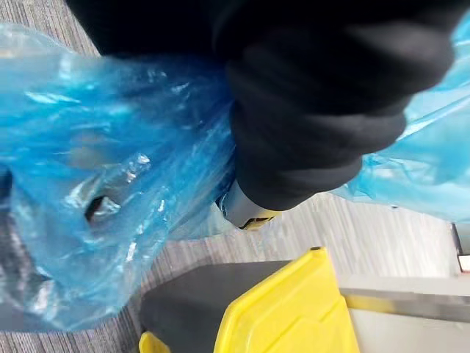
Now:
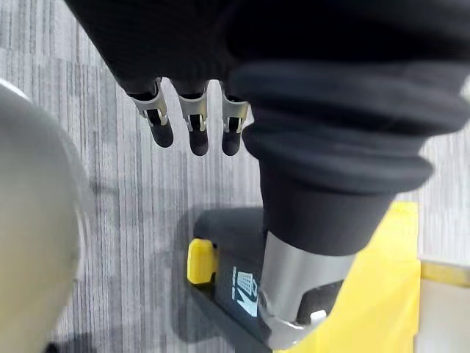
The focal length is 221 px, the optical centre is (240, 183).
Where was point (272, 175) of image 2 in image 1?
on the gripper
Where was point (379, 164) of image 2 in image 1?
moved
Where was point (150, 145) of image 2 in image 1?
hidden
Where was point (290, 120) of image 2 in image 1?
on the gripper
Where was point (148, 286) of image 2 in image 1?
out of view
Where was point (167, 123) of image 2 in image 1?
moved
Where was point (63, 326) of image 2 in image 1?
out of view
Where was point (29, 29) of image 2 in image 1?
out of view
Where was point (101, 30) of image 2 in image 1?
on the gripper
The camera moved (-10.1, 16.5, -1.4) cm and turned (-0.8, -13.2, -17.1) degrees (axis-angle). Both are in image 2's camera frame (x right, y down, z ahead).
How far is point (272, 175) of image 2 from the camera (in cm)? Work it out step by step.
Same point in image 1: it moves with the camera, so can't triangulate
Depth ≈ 7.0 cm
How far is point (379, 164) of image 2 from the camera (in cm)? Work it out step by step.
Same point in image 1: it moved, so can't triangulate
Depth ≈ 6.0 cm
